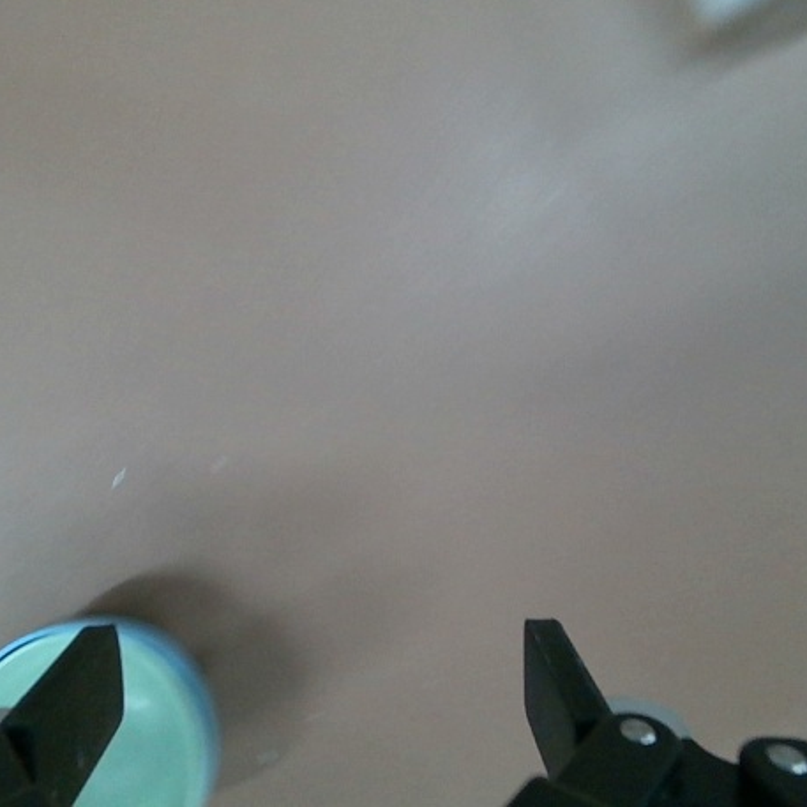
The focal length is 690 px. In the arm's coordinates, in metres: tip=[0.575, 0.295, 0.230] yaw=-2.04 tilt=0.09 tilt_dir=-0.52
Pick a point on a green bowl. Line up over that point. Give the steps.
Green bowl: at (145, 756)
Where the gripper would land: (346, 480)
Error right in the picture ≈ -0.105 m
Error up in the picture ≈ -0.134 m
Picture right, in the arm's axes = (cos(yaw), sin(yaw)) = (cos(-2.04), sin(-2.04)) = (-0.452, -0.892)
Picture up, in the arm's axes = (-sin(yaw), cos(yaw)) = (0.892, -0.452)
Move = error right × picture right + error up × picture up = -0.105 × (-0.452, -0.892) + (-0.134) × (0.892, -0.452) = (-0.072, 0.154) m
New position = tip + move = (0.575, 0.295) + (-0.072, 0.154) = (0.503, 0.449) m
Distance to move = √((-0.072)² + 0.154²) = 0.170 m
Lined up before the move (within 0.02 m)? 0.170 ≥ 0.02, so no
